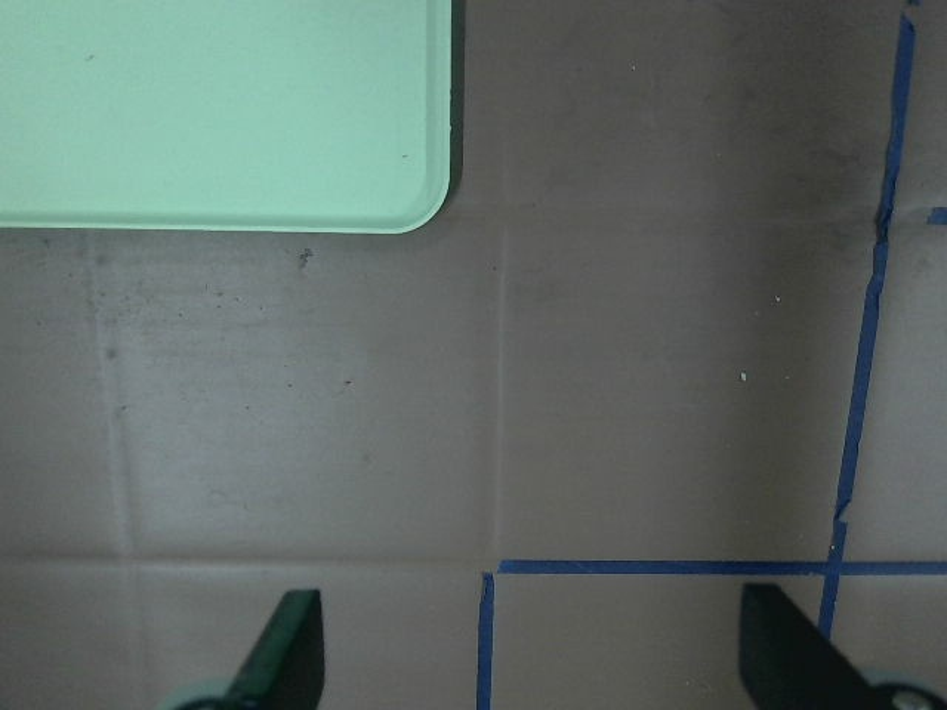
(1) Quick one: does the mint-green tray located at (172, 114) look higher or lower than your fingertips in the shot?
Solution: Higher.
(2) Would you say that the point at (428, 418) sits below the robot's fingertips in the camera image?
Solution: No.
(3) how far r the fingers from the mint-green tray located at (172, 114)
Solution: About 0.360 meters.
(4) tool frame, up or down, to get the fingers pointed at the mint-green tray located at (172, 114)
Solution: Up.
